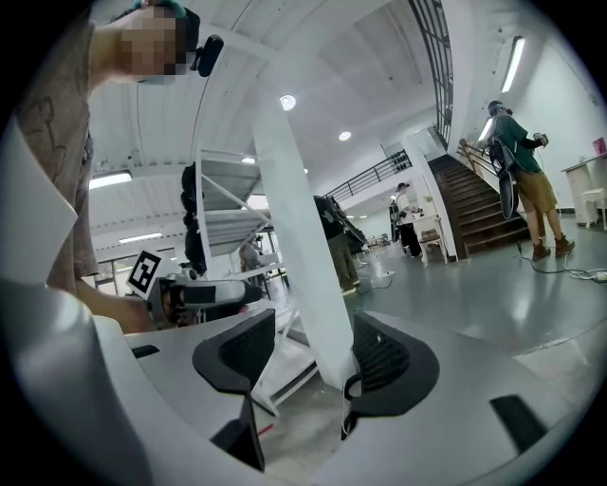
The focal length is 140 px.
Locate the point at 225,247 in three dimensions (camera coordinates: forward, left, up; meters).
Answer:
(1.740, 1.109, -0.076)

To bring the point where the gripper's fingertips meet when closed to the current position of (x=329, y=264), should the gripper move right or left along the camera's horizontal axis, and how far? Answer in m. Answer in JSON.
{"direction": "right", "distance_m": 0.141}

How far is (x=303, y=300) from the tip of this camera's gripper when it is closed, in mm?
792

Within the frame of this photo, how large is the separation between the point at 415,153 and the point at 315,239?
7.368 ft

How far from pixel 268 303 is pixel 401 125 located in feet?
26.14

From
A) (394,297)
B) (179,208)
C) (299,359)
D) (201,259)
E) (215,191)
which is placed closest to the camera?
(201,259)

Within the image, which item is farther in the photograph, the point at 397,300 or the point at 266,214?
the point at 397,300

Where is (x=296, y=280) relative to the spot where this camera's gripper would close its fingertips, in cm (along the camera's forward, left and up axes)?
(75.2, 7.0, -18.6)

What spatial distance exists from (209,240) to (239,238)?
1.231 ft

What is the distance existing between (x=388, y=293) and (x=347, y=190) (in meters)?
6.11

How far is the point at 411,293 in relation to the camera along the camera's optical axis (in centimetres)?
131.1

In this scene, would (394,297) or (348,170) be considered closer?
(394,297)

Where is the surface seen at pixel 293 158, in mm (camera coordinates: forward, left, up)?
(946, 112, 602)

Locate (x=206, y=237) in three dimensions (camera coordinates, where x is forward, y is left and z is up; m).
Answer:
(0.671, 0.549, 0.020)

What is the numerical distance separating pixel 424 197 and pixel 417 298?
5.848 ft

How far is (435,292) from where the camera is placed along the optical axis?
43.18 inches

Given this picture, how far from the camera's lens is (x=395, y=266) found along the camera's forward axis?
2558 millimetres

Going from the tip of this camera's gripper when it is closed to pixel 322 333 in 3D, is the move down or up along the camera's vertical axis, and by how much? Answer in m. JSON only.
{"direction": "down", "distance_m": 0.499}

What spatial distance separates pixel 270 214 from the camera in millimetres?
944

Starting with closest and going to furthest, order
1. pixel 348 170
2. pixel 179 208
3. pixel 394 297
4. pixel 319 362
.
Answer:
pixel 319 362
pixel 394 297
pixel 179 208
pixel 348 170

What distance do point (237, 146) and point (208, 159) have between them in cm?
139.0

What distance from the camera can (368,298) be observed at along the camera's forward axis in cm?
161.1

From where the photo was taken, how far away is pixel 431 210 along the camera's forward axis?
199.5 cm

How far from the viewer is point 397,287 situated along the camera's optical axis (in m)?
1.61

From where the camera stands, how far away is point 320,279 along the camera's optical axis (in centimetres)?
84.0

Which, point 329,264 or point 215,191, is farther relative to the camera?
point 215,191

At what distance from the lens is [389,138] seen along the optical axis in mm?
5432
